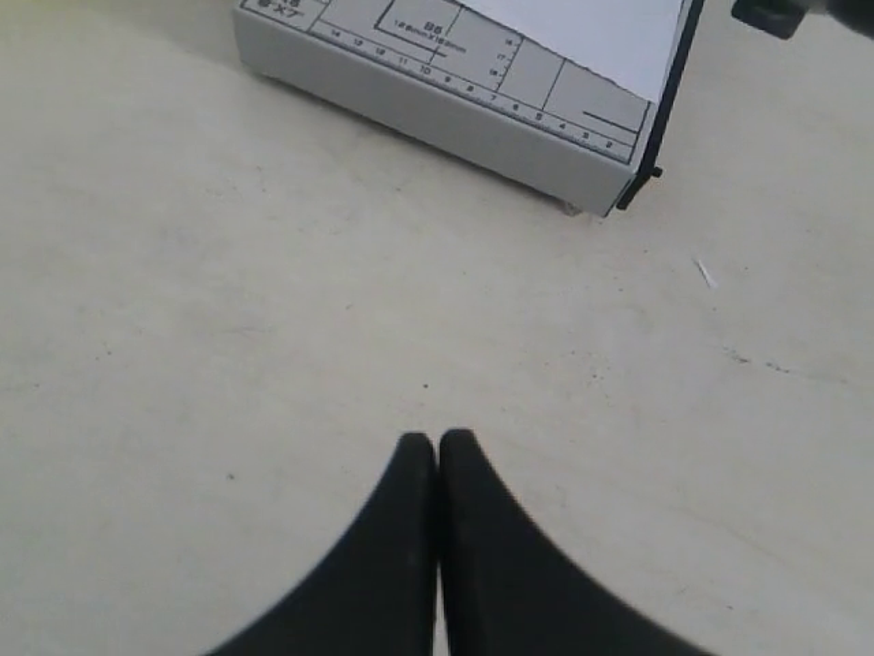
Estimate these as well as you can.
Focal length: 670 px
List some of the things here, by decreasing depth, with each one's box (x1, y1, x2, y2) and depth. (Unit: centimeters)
- white paper sheet: [459, 0, 683, 101], 30.6 cm
- black plastic part: [616, 0, 705, 210], 27.5 cm

